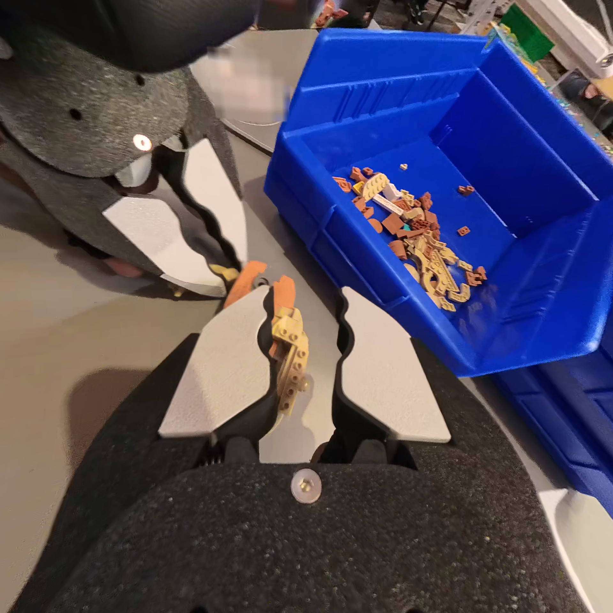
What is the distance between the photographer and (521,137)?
292 millimetres

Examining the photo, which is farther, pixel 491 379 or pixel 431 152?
pixel 431 152

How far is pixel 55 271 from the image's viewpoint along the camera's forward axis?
16.4 centimetres

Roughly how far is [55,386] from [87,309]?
0.05 m

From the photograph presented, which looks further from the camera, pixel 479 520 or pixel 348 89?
pixel 348 89

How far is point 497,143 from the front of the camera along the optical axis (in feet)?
1.01

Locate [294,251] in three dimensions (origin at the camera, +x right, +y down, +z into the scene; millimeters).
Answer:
(-11, -51, 239)

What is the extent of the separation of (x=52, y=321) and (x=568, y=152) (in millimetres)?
482

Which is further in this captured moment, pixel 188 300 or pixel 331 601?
pixel 188 300

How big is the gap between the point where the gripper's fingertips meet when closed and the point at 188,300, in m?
0.10

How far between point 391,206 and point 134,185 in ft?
0.72

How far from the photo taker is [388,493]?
1.93 inches

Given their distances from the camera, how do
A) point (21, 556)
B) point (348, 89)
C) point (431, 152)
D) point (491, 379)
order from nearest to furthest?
point (21, 556)
point (348, 89)
point (491, 379)
point (431, 152)

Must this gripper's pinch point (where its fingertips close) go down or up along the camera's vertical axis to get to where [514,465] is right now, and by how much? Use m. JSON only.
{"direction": "down", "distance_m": 0.044}

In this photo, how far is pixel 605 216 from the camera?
0.769 feet

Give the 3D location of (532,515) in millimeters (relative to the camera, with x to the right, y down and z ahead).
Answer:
(44, 41, 50)

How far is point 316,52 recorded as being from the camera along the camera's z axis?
5.56 inches

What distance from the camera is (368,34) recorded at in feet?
0.51

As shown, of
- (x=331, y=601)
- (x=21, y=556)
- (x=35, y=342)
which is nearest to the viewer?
(x=331, y=601)

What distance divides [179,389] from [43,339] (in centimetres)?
14.1

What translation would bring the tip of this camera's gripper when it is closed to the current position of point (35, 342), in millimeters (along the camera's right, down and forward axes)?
(-156, 29, 4)

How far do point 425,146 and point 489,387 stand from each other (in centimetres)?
30.6

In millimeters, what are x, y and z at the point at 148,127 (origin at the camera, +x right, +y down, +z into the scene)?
(-70, -79, 114)

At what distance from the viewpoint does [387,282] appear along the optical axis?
17.1 cm

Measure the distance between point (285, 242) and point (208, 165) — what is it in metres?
0.10

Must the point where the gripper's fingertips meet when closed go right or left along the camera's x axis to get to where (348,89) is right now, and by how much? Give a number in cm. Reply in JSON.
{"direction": "right", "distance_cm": 3.0}

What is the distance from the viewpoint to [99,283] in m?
0.17
